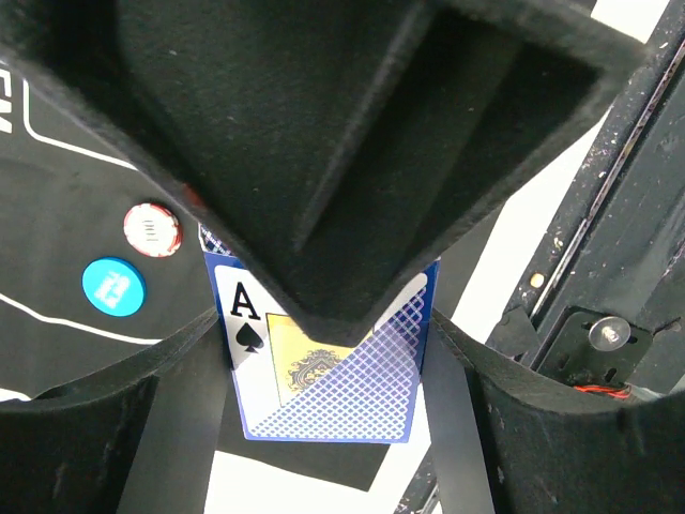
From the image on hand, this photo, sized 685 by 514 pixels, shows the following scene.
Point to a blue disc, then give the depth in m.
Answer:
[115, 287], 0.334 m

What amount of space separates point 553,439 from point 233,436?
388mm

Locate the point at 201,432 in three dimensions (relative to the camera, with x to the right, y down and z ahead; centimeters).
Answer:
(-3.9, 4.6, 11.2)

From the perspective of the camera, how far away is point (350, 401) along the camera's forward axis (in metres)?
0.141

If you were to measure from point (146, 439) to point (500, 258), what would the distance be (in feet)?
0.920

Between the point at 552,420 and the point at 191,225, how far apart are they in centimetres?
30.1

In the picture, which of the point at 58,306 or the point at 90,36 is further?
the point at 58,306

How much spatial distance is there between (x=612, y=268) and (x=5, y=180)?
458 mm

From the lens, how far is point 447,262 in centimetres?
31.4

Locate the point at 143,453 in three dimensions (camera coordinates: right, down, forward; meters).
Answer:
(-0.037, 0.035, 0.076)

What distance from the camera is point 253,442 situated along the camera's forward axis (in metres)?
0.393

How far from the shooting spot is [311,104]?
61 millimetres

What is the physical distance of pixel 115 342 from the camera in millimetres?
361

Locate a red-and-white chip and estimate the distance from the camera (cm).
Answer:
(153,228), 30.7 cm

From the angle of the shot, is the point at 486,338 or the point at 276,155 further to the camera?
the point at 486,338

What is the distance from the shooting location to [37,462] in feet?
0.168

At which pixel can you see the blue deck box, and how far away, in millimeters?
(320,386), 138 millimeters

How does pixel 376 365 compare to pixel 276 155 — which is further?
pixel 376 365

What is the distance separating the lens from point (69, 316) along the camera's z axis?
0.353 metres

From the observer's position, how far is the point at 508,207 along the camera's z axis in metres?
0.295
